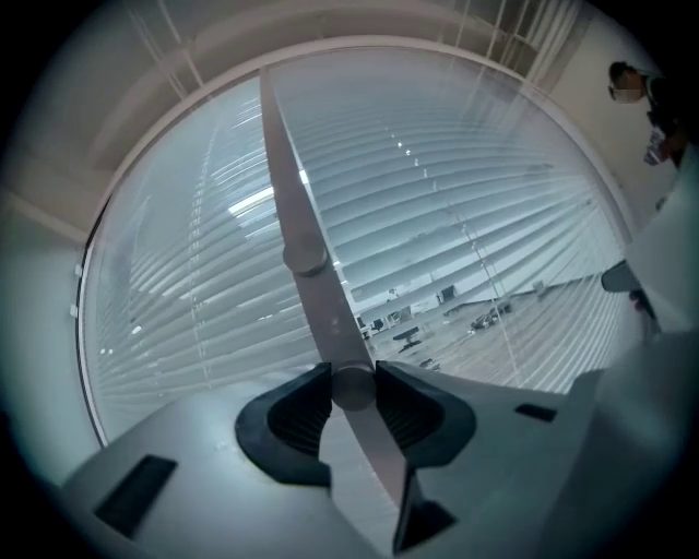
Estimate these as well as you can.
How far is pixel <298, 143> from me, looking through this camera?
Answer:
around 0.198 metres
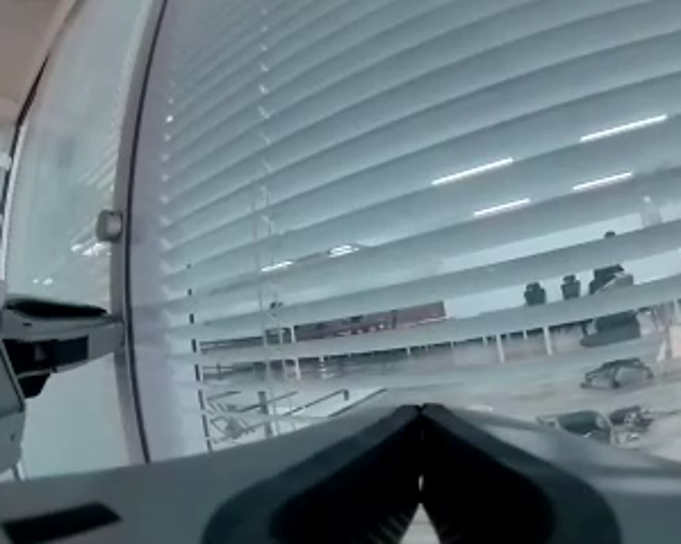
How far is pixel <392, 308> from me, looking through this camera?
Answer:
around 0.187 metres
